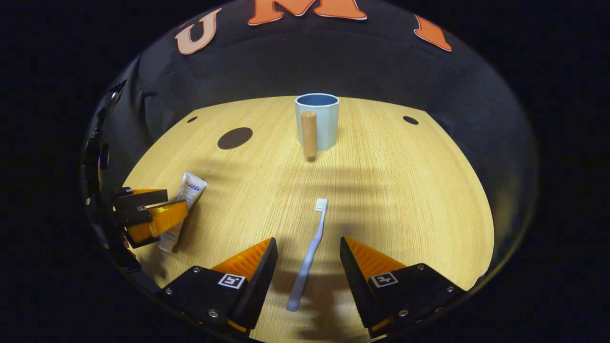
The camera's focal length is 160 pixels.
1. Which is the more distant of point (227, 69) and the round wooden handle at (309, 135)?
Point (227, 69).
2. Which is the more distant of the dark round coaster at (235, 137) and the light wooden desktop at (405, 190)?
The dark round coaster.
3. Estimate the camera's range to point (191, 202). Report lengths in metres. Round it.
~0.20 metres.
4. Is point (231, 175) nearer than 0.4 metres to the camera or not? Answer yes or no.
Yes.
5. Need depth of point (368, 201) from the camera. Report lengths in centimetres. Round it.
~20 centimetres.
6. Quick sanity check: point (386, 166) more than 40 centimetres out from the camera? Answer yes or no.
No.
